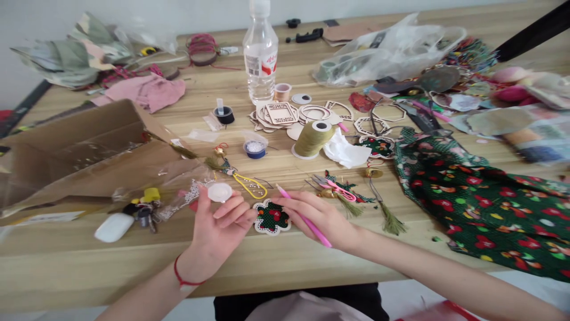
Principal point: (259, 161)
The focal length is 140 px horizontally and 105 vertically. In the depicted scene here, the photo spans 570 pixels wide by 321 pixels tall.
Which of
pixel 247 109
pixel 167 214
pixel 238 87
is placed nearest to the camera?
pixel 167 214

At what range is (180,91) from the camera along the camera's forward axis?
0.430m

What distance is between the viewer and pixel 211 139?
361 millimetres

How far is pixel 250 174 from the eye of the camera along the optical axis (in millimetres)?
309

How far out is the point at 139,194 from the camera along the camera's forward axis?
293mm

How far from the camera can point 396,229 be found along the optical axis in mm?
246

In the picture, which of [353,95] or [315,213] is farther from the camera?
[353,95]

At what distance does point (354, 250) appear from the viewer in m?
0.190

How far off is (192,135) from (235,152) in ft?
0.449

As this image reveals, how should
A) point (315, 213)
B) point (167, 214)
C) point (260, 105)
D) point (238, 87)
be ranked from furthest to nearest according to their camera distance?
point (238, 87), point (260, 105), point (167, 214), point (315, 213)

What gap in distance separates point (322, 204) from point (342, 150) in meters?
0.187

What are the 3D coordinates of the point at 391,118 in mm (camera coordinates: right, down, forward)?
(346, -150, 363)

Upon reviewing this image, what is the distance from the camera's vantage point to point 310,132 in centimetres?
23.3

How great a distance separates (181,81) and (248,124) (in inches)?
11.57

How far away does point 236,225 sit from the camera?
0.209 metres

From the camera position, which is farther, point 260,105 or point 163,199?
point 260,105

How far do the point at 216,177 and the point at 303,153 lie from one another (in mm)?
204

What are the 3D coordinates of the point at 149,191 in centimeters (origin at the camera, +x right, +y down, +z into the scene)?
(-23.0, 8.3, 29.0)

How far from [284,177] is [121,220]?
34.2 cm

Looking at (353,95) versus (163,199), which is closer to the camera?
(163,199)

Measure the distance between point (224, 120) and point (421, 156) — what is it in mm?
468

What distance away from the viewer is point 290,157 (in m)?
0.326

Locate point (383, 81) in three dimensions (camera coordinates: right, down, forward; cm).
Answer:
(38.2, -32.7, 42.9)
